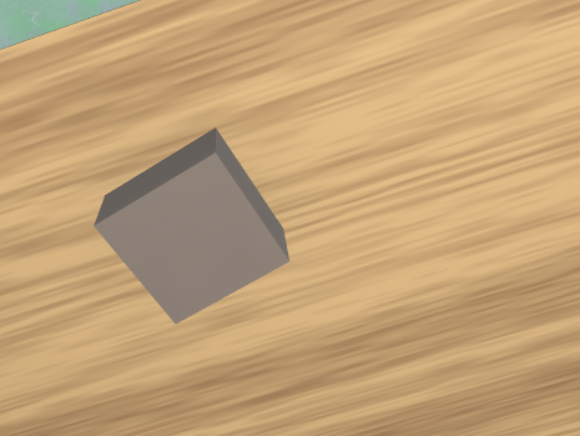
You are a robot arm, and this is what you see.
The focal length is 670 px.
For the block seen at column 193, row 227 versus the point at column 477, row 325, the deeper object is the point at column 477, row 325.
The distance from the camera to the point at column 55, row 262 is 22 cm.
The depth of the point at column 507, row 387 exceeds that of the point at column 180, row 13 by 7 cm.
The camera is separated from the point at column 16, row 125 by 20 cm.
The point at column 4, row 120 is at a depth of 19 cm.
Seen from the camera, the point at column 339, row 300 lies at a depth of 23 cm.
